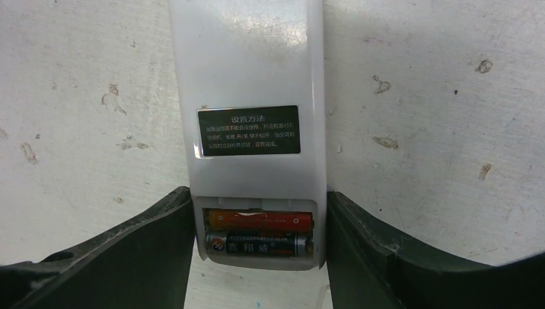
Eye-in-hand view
Input: Farther one, point (114, 28) or the white plastic remote control at pixel (250, 55)?
A) the white plastic remote control at pixel (250, 55)
B) point (114, 28)
Output: B) point (114, 28)
Input: Depth check: is the reddish-brown cylindrical battery at pixel (259, 219) in front of point (191, 287) from the camera's point of view?
A) No
B) Yes
Output: B) Yes
Input: how far apart the reddish-brown cylindrical battery at pixel (259, 219) and the white plastic remote control at pixel (250, 55)
A) 36 millimeters
B) 23 millimeters
C) 56 millimeters
Output: C) 56 millimeters
Input: closer to camera: point (403, 106) or point (275, 296)?
A) point (403, 106)
B) point (275, 296)
Output: A) point (403, 106)
Input: How far back from the lens is the dark cylindrical battery at pixel (262, 243)?
A) 118 millimeters
B) 179 millimeters
Output: A) 118 millimeters
Input: how far apart point (275, 296) and the dark cylindrical battery at pixel (262, 243)
A) 531 millimeters
B) 73 millimeters
C) 274 millimeters
D) 141 millimeters
Output: B) 73 millimeters
Input: Point (15, 262) and point (256, 11): which is further from the camera?
A) point (256, 11)
B) point (15, 262)
Output: B) point (15, 262)
Input: need distance point (191, 287) to point (15, 262)
A) 227 millimeters
B) 115 millimeters
Output: B) 115 millimeters
